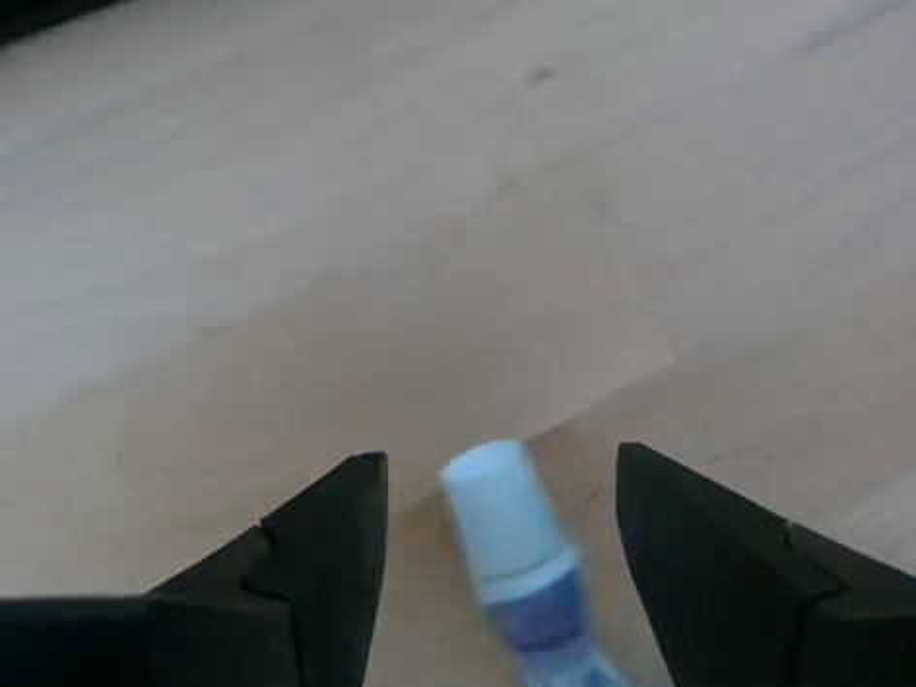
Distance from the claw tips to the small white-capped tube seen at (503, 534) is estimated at 0.5 in.
